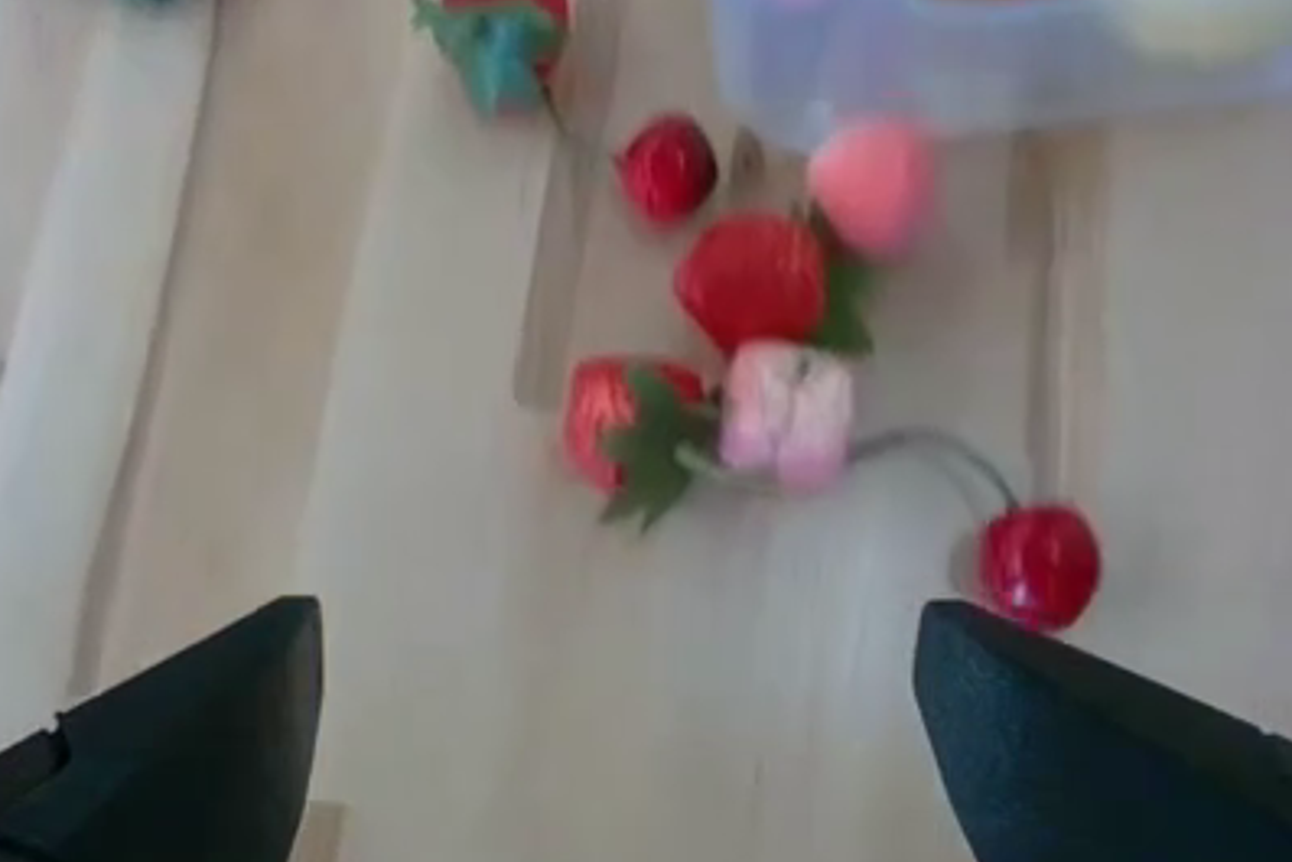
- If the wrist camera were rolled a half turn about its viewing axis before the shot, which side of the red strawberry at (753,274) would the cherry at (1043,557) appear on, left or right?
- left
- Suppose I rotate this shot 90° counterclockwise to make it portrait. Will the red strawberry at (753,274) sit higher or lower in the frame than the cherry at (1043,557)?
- lower
